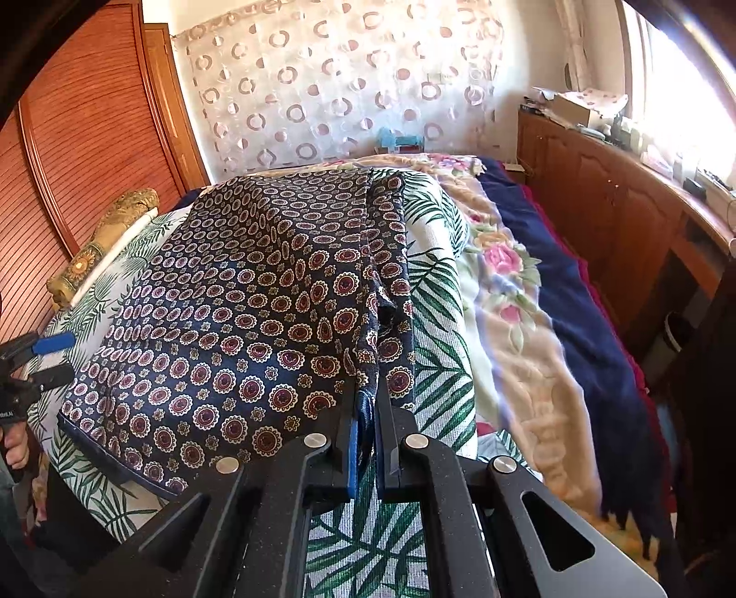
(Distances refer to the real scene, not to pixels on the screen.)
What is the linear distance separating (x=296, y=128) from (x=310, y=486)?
2186 mm

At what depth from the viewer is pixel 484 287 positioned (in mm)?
585

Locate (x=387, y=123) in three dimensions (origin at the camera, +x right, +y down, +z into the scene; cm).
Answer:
(13.1, -130.2, 165.3)

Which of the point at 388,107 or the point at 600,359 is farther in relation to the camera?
the point at 388,107

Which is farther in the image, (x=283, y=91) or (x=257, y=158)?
(x=257, y=158)

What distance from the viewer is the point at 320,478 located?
66mm

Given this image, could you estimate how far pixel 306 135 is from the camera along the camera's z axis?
1.741 m

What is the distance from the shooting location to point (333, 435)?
8.3 centimetres

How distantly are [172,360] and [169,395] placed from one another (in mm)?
27

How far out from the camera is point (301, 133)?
172.7 cm

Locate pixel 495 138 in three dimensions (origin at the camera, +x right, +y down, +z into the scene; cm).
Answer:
(89.6, -123.7, 160.8)

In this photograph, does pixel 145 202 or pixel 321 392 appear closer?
pixel 321 392

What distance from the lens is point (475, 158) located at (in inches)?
44.05

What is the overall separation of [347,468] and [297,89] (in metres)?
2.162

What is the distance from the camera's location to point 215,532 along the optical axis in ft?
0.137

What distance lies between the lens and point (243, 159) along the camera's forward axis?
187.9 cm

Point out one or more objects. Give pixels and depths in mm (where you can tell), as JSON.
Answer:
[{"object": "floral blanket", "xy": [506, 322], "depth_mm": 504}, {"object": "folded yellow cloth", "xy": [106, 230]}, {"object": "wooden wardrobe", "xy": [92, 138]}, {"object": "navy blanket", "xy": [594, 295], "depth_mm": 507}]

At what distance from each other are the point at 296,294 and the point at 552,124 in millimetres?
1798
